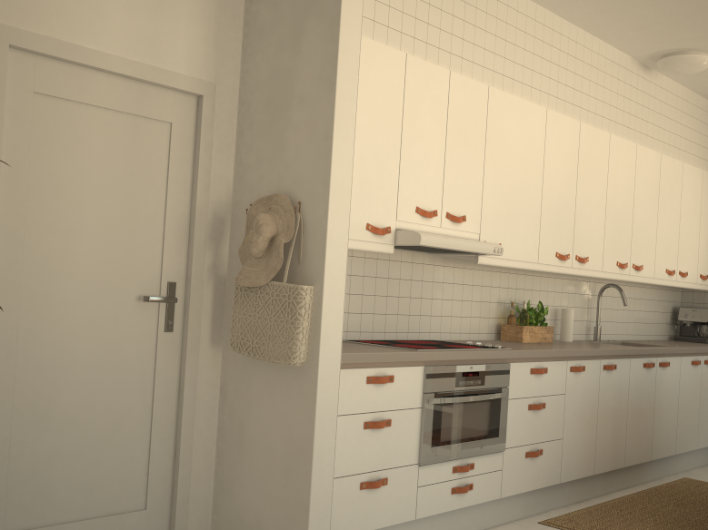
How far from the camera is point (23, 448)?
9.56 ft

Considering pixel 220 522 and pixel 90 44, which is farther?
pixel 220 522

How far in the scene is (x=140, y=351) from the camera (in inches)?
128

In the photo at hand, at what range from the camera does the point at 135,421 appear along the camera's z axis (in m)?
3.25

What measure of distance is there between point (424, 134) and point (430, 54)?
1.31 feet

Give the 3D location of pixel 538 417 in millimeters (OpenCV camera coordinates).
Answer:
(996, 823, 4364)

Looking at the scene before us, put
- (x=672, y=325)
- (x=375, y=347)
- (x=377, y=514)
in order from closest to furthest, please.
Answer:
(x=377, y=514), (x=375, y=347), (x=672, y=325)

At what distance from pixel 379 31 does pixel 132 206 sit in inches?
55.1

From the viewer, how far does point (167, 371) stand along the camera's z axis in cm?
334

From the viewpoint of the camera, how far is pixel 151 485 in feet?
10.8

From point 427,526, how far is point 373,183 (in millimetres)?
1626

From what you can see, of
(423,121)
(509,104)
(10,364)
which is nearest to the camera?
(10,364)

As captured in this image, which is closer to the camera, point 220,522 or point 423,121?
point 220,522

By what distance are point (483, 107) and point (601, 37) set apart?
1.41m

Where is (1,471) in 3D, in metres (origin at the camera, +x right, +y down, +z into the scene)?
(-1.26, 0.74, 2.85)

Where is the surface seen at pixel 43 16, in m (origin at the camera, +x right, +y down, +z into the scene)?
(-1.12, -0.90, 2.90)

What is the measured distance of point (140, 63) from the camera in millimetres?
3180

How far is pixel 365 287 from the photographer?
13.7 feet

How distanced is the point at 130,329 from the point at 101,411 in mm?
339

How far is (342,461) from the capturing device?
327cm

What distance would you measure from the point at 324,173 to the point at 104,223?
883 mm

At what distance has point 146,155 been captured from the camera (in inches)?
128

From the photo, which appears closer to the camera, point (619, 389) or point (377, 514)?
point (377, 514)
